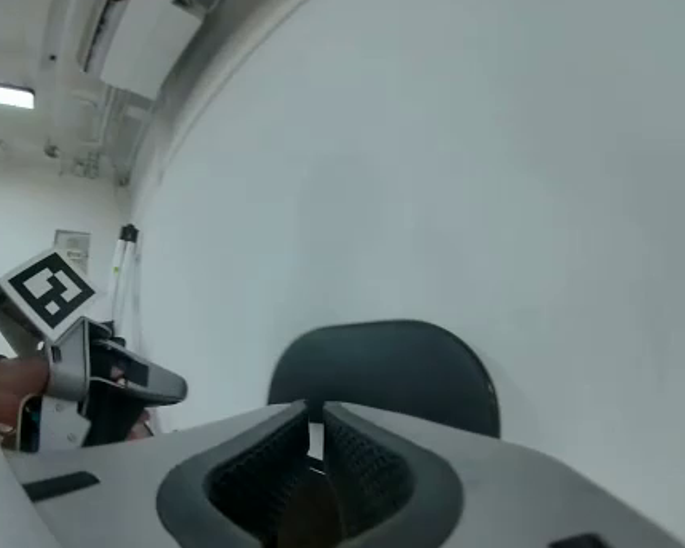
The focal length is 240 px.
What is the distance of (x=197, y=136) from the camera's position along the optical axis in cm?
102.4

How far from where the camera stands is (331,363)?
1.409ft

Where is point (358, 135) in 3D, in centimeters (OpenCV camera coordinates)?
(3.8, -28.8, 46.6)

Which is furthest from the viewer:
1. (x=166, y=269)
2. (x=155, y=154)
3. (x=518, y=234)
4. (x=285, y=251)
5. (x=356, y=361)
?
(x=155, y=154)

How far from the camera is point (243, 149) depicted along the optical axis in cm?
72.3

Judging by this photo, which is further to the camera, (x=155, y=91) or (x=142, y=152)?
(x=142, y=152)

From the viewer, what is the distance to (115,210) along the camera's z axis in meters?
2.13

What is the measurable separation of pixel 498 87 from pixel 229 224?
77.4 cm

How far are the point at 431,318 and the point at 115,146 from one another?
321.7cm

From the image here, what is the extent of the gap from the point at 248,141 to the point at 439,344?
799mm

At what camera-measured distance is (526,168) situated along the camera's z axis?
29.9cm

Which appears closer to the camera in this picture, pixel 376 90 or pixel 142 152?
pixel 376 90

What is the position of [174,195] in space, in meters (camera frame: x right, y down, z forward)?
(-0.927, -0.447, 1.130)

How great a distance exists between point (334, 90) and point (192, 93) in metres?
1.46

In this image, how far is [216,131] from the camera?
0.88 metres

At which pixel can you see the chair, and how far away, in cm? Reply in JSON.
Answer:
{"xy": [390, 366], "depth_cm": 36.7}

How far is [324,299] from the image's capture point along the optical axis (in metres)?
0.49

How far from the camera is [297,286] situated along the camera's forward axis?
53.0 centimetres
